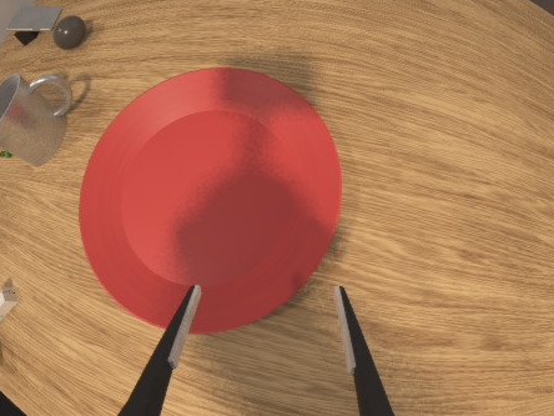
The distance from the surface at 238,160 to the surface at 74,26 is 32.4 cm.
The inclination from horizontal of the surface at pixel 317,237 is 36°.
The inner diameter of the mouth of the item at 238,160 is 21.4 cm.
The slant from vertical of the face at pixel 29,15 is 51°.
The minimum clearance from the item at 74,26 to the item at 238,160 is 20.3 cm.
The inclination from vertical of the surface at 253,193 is 90°.
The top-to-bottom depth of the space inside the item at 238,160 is 2.2 cm.
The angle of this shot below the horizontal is 75°.
